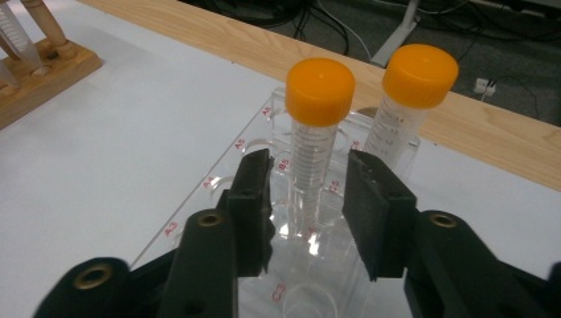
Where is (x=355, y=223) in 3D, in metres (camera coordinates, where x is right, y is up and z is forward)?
(0.024, -0.021, 0.092)

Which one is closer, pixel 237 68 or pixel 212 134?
pixel 212 134

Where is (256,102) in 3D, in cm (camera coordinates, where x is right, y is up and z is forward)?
(-2.1, 4.9, 25.4)

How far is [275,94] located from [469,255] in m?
0.216

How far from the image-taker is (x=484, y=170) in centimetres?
21.0

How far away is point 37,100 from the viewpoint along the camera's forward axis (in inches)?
9.95

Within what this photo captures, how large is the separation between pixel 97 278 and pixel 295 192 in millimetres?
70

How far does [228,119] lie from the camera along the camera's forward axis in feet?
0.796

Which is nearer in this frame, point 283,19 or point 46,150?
point 46,150

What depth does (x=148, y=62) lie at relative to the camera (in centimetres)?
29.2

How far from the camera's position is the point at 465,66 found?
1.285 metres

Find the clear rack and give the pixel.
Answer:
[218, 199]

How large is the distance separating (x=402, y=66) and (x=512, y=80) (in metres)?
1.520

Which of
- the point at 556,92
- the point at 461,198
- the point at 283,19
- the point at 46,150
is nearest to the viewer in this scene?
the point at 461,198

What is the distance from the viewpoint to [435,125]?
0.264 metres

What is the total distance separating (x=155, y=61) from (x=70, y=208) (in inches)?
6.54

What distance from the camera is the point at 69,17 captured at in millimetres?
347

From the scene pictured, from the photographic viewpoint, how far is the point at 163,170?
0.699 feet
